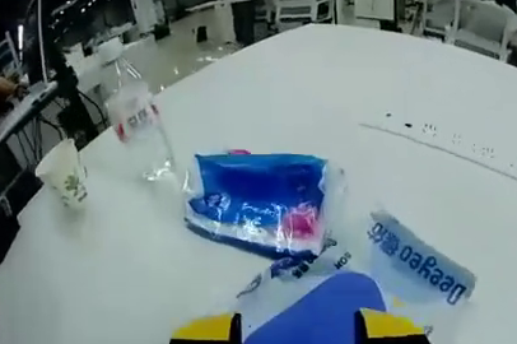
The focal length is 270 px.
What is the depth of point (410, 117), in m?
0.332
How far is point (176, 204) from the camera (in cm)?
26.3
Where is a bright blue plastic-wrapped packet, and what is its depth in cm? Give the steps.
Position in the image: (264, 204)
Edges: (261, 252), (264, 154)
Apparent size = sqrt((264 - 261)^2 + (252 - 154)^2) = 98 px
Actual size: about 8.1 cm
Distance = focal length * actual size / apparent size = 270 * 8.1 / 98 = 22.3 cm
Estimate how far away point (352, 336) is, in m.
0.151
